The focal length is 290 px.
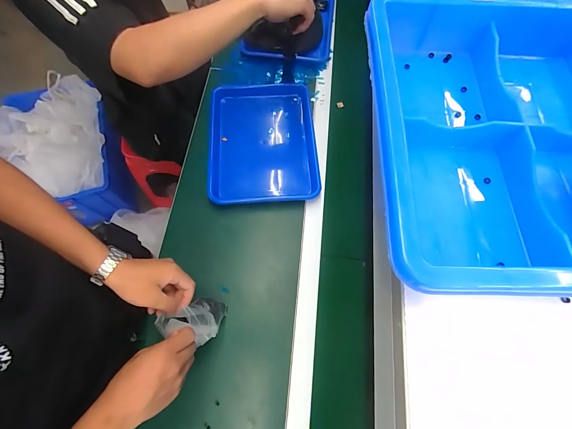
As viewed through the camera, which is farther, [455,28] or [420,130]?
[455,28]

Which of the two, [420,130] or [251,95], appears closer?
[420,130]

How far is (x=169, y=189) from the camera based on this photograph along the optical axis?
4.335ft

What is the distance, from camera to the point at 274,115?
72.7 cm

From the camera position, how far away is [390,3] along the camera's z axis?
0.702ft

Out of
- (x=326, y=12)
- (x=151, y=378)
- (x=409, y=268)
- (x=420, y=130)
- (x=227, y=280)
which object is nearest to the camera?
(x=409, y=268)

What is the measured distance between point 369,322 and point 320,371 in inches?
5.34

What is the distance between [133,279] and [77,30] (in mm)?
423

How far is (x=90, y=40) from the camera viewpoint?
1.578 ft

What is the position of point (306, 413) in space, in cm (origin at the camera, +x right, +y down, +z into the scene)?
(3.9, 36.7, 53.0)

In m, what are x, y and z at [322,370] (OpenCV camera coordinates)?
(0.071, 0.306, 0.561)

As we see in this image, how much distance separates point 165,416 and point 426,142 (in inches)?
22.64

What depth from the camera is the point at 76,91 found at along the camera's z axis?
1212mm

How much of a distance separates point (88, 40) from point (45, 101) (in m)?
1.01

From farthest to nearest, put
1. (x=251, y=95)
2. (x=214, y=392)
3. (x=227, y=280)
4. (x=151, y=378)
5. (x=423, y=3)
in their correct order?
(x=251, y=95) → (x=227, y=280) → (x=214, y=392) → (x=151, y=378) → (x=423, y=3)

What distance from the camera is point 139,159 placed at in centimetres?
104.5

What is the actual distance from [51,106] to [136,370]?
1330 mm

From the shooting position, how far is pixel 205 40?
0.45m

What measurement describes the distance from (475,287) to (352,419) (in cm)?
49.4

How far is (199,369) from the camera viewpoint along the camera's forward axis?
532 mm

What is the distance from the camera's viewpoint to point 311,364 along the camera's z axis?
570 mm

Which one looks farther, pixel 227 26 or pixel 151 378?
pixel 227 26

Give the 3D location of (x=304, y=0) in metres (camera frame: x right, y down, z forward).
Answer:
(0.031, -0.362, 0.486)
